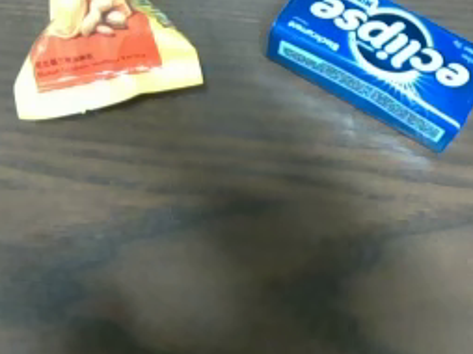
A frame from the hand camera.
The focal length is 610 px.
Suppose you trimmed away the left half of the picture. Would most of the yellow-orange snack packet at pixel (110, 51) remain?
no
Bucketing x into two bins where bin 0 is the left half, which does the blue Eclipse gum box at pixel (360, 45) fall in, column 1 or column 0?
column 1
